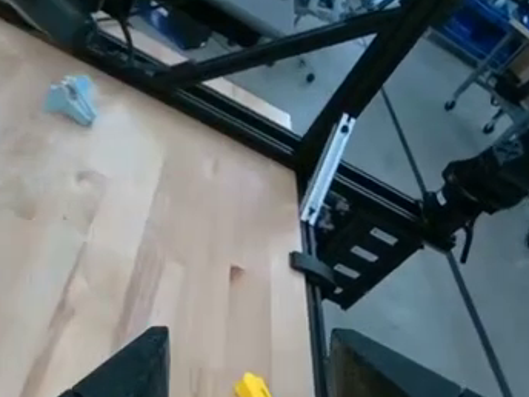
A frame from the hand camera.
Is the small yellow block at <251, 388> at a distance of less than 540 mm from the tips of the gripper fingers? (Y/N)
Y

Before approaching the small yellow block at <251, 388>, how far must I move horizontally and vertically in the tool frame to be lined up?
29 mm right / 172 mm down

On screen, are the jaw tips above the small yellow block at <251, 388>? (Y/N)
Y

